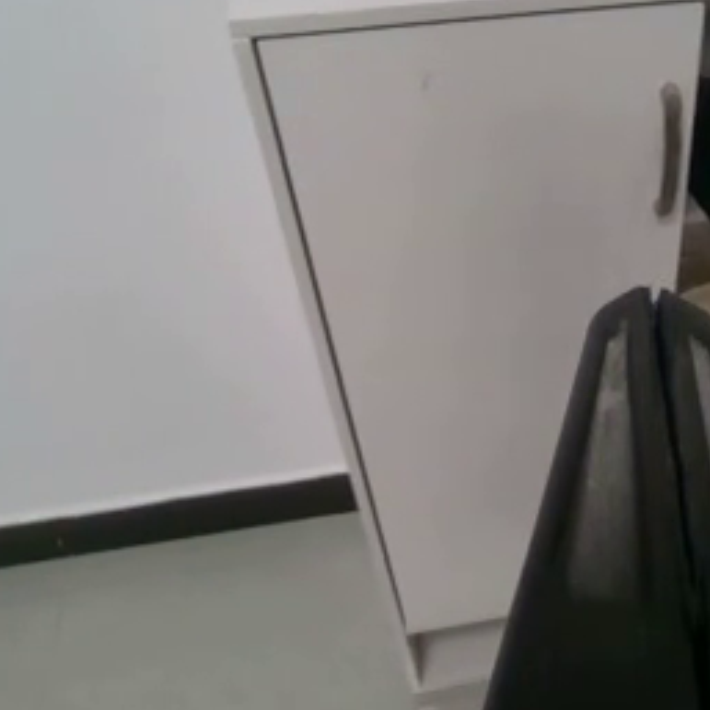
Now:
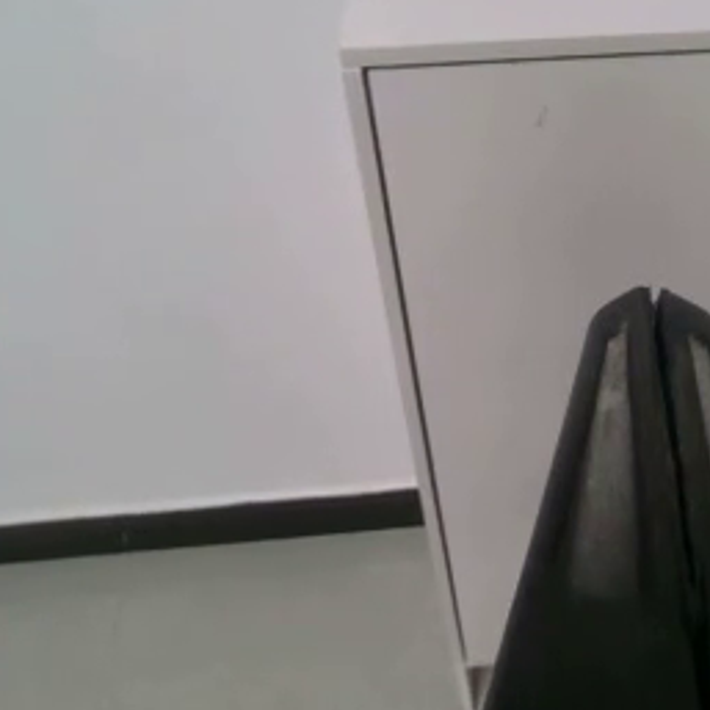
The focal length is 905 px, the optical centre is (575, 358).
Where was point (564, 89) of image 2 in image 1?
[445, 52]
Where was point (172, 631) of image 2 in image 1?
[114, 630]
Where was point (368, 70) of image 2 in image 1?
[257, 40]
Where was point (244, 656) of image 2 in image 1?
[189, 648]
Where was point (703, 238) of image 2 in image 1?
[590, 190]
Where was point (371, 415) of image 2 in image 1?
[300, 401]
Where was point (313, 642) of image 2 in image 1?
[257, 629]
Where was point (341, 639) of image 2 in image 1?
[285, 624]
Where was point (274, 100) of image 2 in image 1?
[178, 91]
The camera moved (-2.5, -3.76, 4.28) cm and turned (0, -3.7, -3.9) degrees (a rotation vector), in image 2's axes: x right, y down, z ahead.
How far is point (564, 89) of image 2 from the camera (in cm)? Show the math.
Same point in image 1: (445, 52)
Lens distortion: small
With the camera's turn undone = (445, 52) rotated by (0, 3.7, 3.9) degrees = (525, 48)
Disparity in y = 48 - 89 = -41 px
Pixels from centre = 48 - 358 = -310 px
Depth = (focal length * move down - pixels from centre * move ahead) / disparity = (905 * (-3.76) - (-310) * 4.28) / (-41) = (-3402.8 - (-1326.8)) / (-41) = -2076 / (-41) = 50.6 cm
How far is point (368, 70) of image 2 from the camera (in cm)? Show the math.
Same point in image 1: (257, 40)
Lens distortion: small
With the camera's turn undone = (257, 40) rotated by (0, 3.7, 3.9) degrees = (343, 28)
Disparity in y = 28 - 70 = -42 px
Pixels from centre = 28 - 358 = -330 px
Depth = (focal length * move down - pixels from centre * move ahead) / disparity = (905 * (-3.76) - (-330) * 4.28) / (-42) = (-3402.8 - (-1412.4)) / (-42) = -1990.4 / (-42) = 47.4 cm
